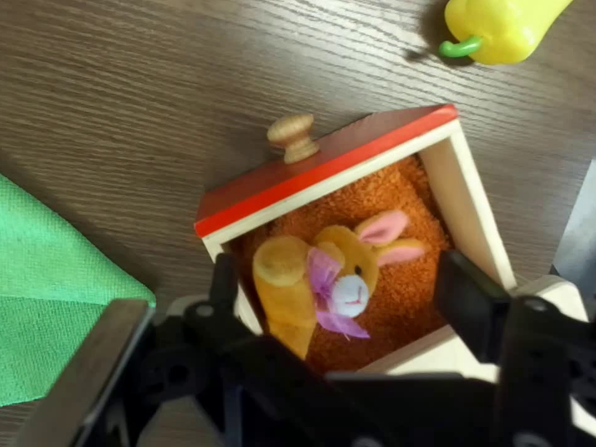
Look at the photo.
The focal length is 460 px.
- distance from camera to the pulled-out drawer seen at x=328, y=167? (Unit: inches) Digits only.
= 7.5
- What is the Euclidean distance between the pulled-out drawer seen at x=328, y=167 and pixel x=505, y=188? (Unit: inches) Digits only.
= 7.0
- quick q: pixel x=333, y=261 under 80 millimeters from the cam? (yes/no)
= no
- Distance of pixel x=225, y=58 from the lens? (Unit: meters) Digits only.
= 0.262
